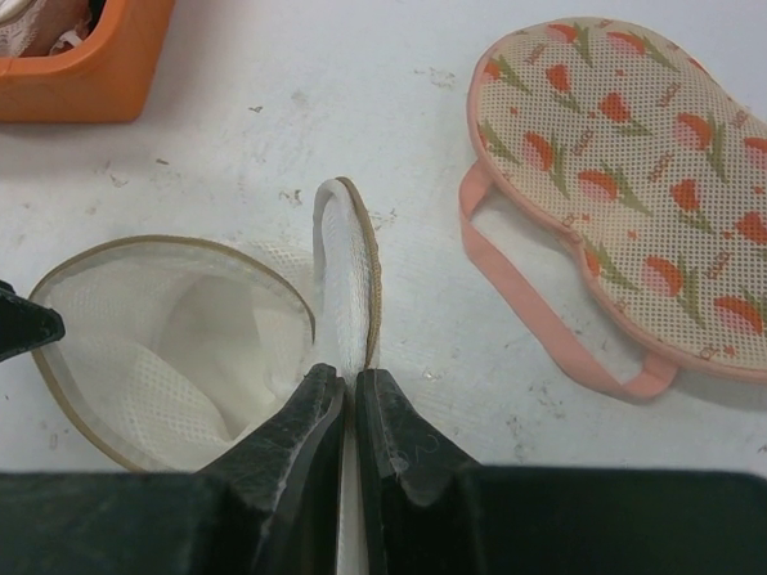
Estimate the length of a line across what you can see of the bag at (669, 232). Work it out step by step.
Actual size ~ 20.9 cm
Opposite edges: (564, 371), (755, 119)
Size in the image = sqrt((755 - 564)**2 + (371 - 119)**2) = 316 px
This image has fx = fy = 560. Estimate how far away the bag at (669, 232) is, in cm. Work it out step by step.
Depth = focal length * actual size / size in the image = 560 * 20.9 / 316 = 37.0 cm
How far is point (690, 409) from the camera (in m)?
0.360
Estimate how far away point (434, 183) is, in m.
0.436
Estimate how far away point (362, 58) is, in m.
0.483
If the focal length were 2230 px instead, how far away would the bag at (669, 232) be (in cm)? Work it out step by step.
Depth = focal length * actual size / size in the image = 2230 * 20.9 / 316 = 147.5 cm
